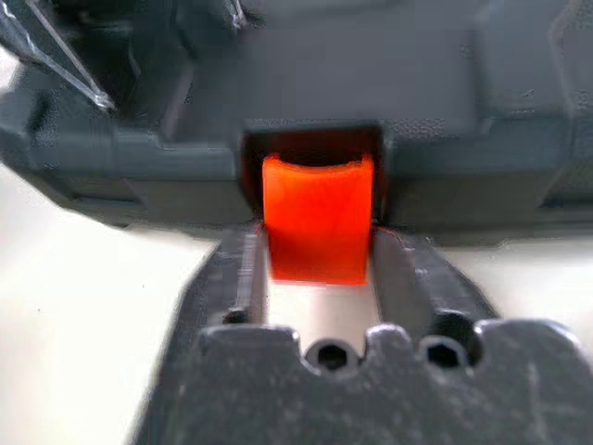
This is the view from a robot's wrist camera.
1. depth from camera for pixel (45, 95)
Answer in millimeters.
About 125 mm from the camera.
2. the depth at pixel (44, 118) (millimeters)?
Close to 120 mm.
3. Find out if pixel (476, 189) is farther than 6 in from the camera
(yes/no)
no
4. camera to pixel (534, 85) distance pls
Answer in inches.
Depth: 3.4 in.
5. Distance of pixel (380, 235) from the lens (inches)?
The camera is 3.8 in from pixel (380, 235).
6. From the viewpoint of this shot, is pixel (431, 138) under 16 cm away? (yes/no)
yes
